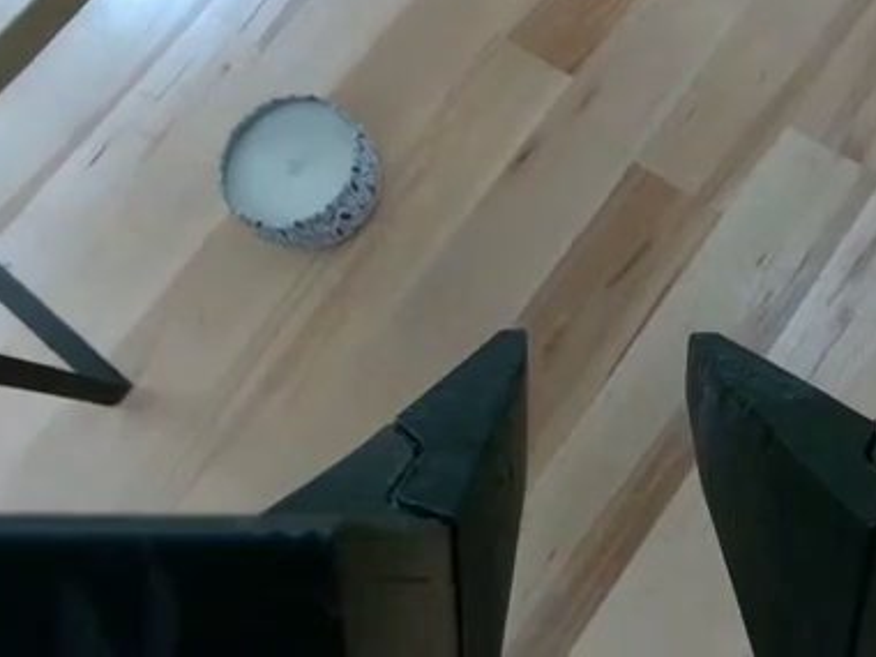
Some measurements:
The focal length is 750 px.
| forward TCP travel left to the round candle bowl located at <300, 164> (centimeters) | 19.7 |
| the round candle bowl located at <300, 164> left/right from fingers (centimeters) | left: 10.7 |
